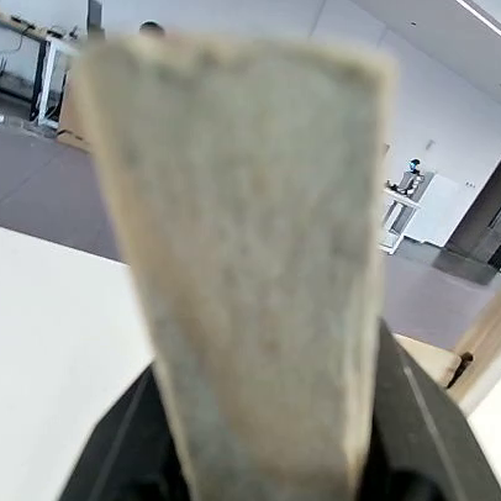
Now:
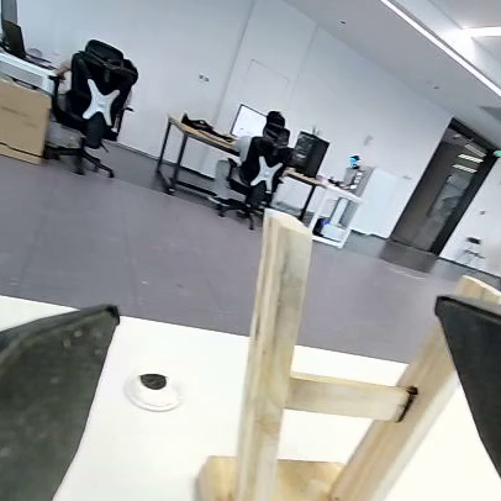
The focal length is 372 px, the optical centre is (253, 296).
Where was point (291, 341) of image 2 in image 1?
moved
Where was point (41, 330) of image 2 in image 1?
on the gripper
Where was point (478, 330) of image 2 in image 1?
on the gripper
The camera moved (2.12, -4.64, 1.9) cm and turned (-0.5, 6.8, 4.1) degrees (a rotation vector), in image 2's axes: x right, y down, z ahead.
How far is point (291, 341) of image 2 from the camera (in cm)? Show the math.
In image 1: it moved, so can't triangulate
Depth ≈ 19.3 cm
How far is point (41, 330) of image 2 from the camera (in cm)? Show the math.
In image 1: it moves with the camera, so can't triangulate
Depth ≈ 6.7 cm
